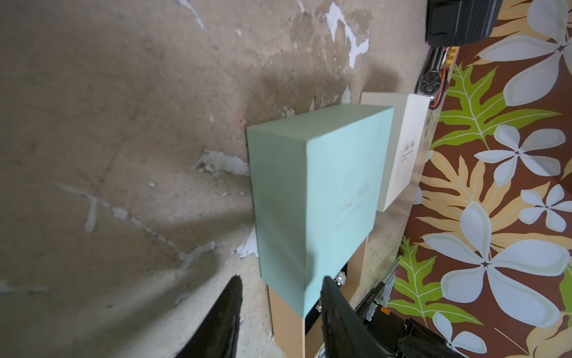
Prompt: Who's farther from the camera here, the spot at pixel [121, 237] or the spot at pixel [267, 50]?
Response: the spot at pixel [267, 50]

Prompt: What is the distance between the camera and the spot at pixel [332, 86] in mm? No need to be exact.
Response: 136 mm

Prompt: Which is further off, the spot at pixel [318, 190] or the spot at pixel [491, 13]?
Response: the spot at pixel [491, 13]

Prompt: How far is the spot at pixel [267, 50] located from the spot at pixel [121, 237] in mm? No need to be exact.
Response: 90 mm

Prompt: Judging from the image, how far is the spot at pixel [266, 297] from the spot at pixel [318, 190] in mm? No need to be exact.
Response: 96 mm

